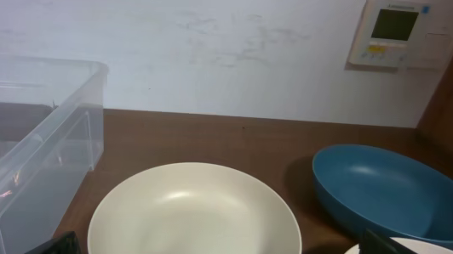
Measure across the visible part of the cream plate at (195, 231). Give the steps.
True size ≈ 19.7 cm
Edge pixels: (88, 230), (299, 230)
Size in pixels = 299 - 88 = 211 px
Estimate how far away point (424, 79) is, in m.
0.613
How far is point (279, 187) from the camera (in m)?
0.413
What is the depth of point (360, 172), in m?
0.445
